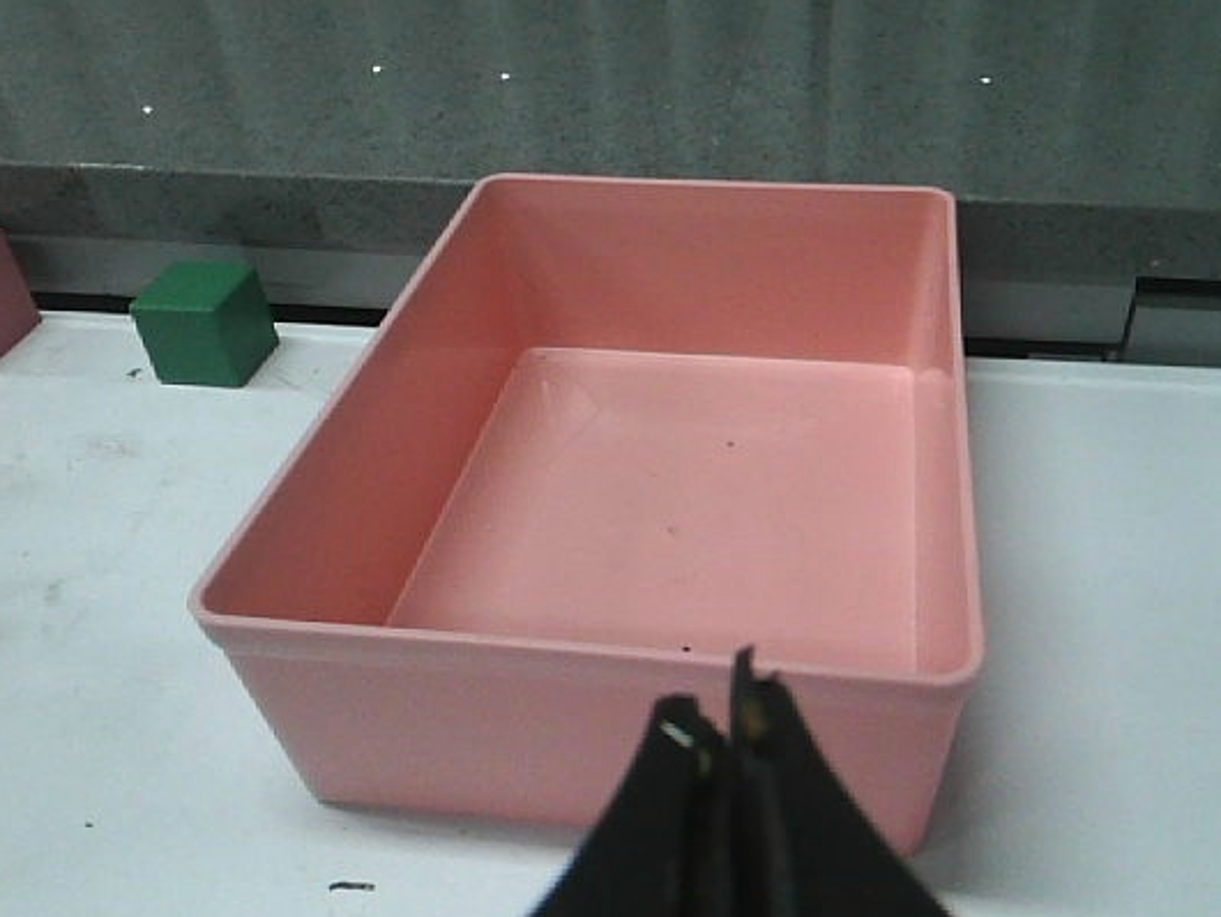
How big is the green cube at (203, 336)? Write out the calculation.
Physical size ~ 6.8 cm
Edges: (203, 261), (203, 385)
Apparent size = 385 - 261 = 124 px
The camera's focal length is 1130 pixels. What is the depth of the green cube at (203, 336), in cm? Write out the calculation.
Distance = focal length * physical size / apparent size = 1130 * 6.8 / 124 = 62.0 cm
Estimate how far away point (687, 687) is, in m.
0.333
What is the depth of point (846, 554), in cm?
50.1
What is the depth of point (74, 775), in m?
0.428
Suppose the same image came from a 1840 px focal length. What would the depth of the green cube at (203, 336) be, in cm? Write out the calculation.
Distance = focal length * physical size / apparent size = 1840 * 6.8 / 124 = 100.9 cm
